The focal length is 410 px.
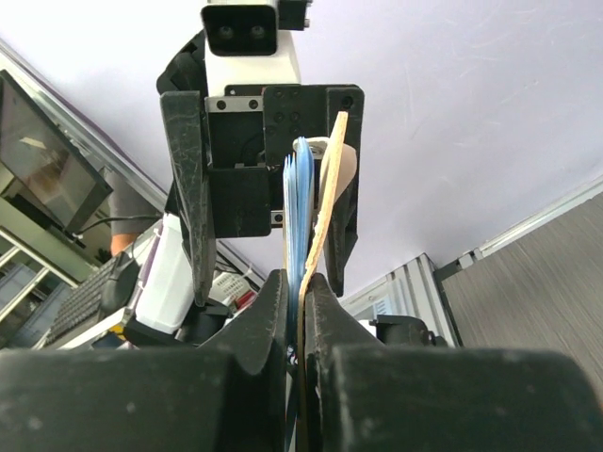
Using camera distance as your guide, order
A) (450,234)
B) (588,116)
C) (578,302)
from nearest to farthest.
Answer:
(578,302), (588,116), (450,234)

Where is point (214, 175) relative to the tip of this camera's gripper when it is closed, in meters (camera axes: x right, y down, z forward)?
(-0.054, -0.052, 0.113)

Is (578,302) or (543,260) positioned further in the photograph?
(543,260)

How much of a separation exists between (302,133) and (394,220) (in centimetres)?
54.0

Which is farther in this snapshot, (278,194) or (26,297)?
(26,297)

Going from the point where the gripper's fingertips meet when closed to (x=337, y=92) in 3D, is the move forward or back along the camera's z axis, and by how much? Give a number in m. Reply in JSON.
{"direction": "forward", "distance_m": 0.090}

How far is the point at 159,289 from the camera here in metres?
0.398

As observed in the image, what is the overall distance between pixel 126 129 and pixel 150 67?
0.385ft

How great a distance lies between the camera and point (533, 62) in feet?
1.982

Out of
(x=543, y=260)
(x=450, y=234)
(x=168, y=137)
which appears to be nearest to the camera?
(x=168, y=137)

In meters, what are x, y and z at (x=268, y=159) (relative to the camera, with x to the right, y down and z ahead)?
(-0.021, -0.042, 0.261)

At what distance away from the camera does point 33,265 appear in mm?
3805

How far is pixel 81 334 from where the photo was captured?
2.243 ft

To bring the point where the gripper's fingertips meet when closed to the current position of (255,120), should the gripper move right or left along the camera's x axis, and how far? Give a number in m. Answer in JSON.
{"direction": "left", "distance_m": 0.028}

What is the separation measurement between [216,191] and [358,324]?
0.193m

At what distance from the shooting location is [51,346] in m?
0.800

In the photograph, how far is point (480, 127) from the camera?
66.1 cm

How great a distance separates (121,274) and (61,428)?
683 mm

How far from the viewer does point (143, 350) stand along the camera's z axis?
1.32 inches

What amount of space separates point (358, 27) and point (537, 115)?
317 mm

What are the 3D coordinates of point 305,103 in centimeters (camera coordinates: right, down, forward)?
(0.3, -7.5, 24.8)

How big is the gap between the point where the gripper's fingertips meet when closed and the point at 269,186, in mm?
129

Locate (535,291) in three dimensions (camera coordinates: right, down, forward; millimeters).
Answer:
(327, 91, 562)

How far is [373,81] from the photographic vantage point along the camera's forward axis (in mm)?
634

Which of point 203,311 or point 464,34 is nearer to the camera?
point 203,311

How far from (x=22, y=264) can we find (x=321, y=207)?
4465 mm

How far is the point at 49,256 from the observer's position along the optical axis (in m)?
3.881
